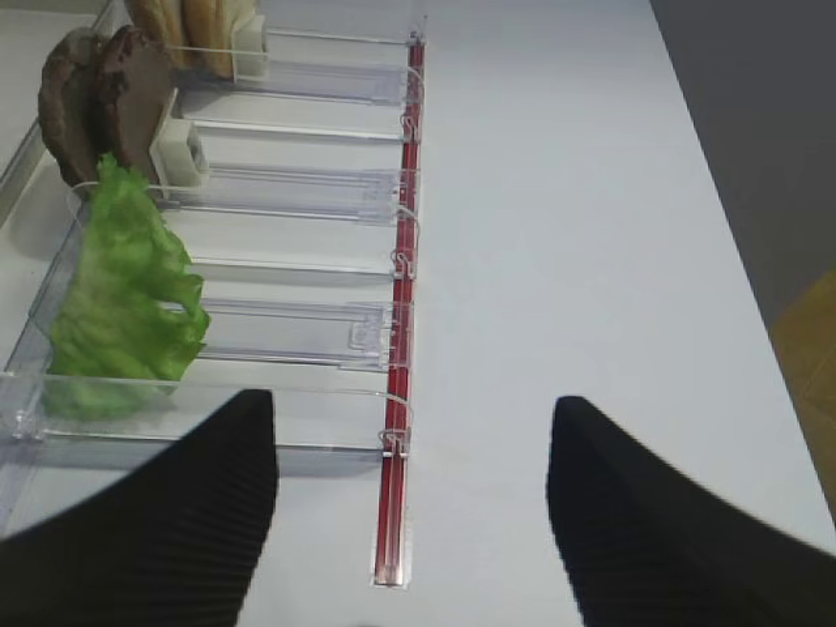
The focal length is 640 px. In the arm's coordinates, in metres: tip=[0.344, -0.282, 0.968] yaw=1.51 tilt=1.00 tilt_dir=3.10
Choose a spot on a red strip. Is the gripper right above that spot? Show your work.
Red strip: at (393, 483)
Going straight down, the gripper lands at: (429, 600)
Gap right in the picture ≈ -0.016 m
Gap up in the picture ≈ 0.048 m
Picture right, in the arm's axes = (cos(yaw), sin(yaw)) = (cos(1.51), sin(1.51)) = (0.061, 0.998)
Picture up, in the arm's axes = (-sin(yaw), cos(yaw)) = (-0.998, 0.061)
Move = gap right × picture right + gap up × picture up = -0.016 × (0.061, 0.998) + 0.048 × (-0.998, 0.061) = (-0.049, -0.013) m
New position = tip + move = (0.344, -0.282) + (-0.049, -0.013) = (0.295, -0.295) m
Distance to move = √((-0.049)² + (-0.013)²) = 0.051 m
Lined up (within 0.02 m)? 0.051 ≥ 0.02, so no
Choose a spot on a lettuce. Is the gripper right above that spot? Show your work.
Lettuce: at (132, 320)
Going straight down, the gripper lands at: (429, 600)
Gap right in the picture ≈ -0.125 m
Gap up in the picture ≈ 0.099 m
Picture right, in the arm's axes = (cos(yaw), sin(yaw)) = (cos(1.51), sin(1.51)) = (0.061, 0.998)
Picture up, in the arm's axes = (-sin(yaw), cos(yaw)) = (-0.998, 0.061)
Move = gap right × picture right + gap up × picture up = -0.125 × (0.061, 0.998) + 0.099 × (-0.998, 0.061) = (-0.106, -0.119) m
New position = tip + move = (0.344, -0.282) + (-0.106, -0.119) = (0.238, -0.401) m
Distance to move = √((-0.106)² + (-0.119)²) = 0.159 m
Lined up (within 0.02 m)? 0.159 ≥ 0.02, so no
